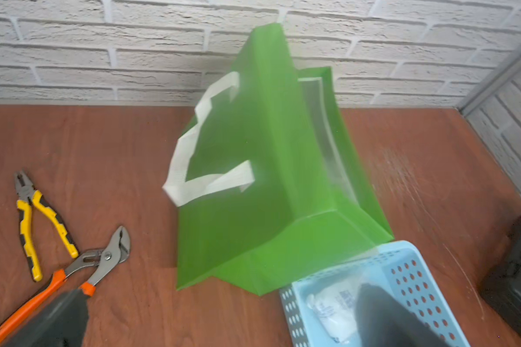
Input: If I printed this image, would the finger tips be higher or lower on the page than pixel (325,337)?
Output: higher
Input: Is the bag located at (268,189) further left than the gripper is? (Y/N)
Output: N
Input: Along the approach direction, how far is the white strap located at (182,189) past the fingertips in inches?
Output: ~7.6 inches
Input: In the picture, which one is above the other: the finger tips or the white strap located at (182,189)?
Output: the white strap located at (182,189)
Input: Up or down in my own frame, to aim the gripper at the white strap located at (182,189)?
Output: down
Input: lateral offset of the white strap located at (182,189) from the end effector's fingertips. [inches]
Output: 1.7 inches left
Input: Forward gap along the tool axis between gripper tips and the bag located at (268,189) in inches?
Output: ~5.8 inches
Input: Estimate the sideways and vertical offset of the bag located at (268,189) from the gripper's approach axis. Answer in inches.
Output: 1.6 inches right, then 2.8 inches down
